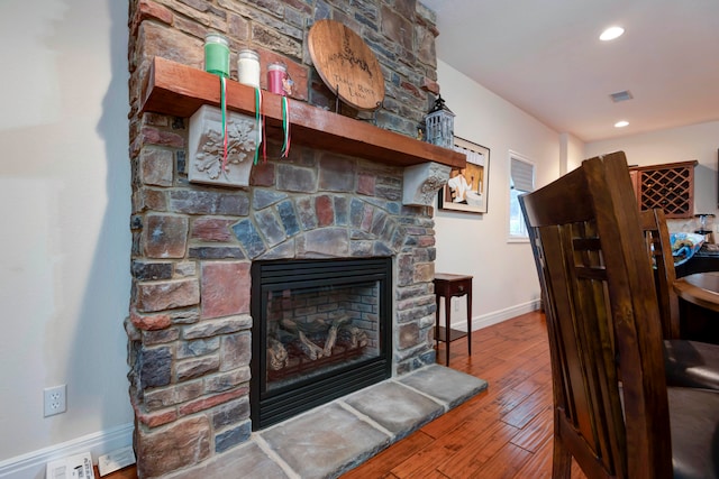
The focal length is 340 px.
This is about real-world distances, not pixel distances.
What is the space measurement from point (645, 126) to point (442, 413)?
516cm

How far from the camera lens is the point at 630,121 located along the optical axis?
447 cm

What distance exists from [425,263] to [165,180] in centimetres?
167

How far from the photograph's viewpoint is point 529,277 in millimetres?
4359

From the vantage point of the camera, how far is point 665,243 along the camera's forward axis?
1605 millimetres

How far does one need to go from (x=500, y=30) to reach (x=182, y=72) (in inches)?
96.6

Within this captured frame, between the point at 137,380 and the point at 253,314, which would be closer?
the point at 137,380

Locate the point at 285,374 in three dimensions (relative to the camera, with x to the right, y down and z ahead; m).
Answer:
(-0.40, 0.73, 1.82)

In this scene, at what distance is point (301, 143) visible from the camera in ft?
5.49

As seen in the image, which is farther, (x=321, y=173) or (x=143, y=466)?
(x=321, y=173)

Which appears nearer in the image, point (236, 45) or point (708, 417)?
point (708, 417)

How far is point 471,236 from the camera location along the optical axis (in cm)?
339

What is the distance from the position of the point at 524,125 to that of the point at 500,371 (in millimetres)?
3084

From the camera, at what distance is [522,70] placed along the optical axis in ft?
10.3

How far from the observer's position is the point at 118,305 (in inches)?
59.0

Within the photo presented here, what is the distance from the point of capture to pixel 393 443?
1588 millimetres

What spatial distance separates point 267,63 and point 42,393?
168cm

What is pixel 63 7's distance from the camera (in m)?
1.36

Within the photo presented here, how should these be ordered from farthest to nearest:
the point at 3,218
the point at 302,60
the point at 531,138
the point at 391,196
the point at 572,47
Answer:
the point at 531,138
the point at 572,47
the point at 391,196
the point at 302,60
the point at 3,218

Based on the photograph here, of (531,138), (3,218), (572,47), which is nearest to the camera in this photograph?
(3,218)

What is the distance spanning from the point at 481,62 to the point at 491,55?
126mm

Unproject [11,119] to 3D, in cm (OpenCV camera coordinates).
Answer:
(-132, -46, 128)

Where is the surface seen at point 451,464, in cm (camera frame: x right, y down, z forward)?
(40, 98, 146)
